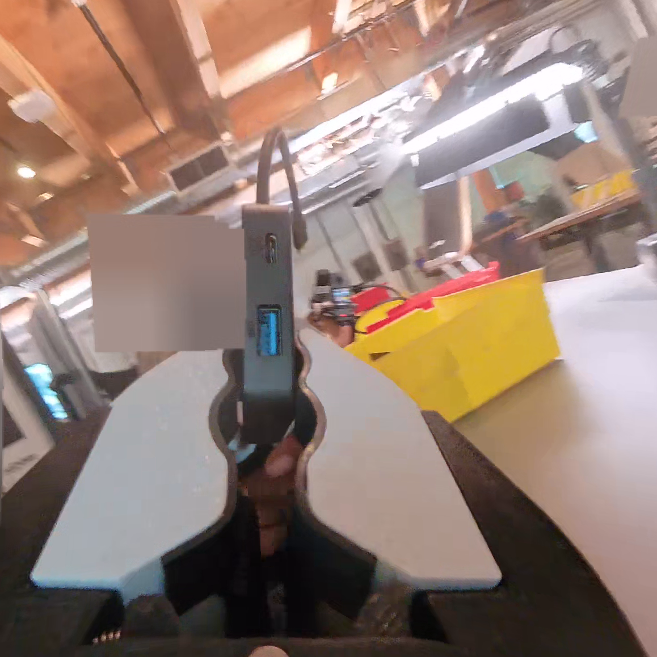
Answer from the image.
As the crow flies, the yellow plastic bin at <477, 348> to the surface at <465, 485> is 46 cm.
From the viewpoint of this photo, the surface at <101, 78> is 379 cm away.
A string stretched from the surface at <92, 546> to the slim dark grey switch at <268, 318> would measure 7 cm.
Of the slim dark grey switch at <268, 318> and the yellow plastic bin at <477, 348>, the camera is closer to the slim dark grey switch.
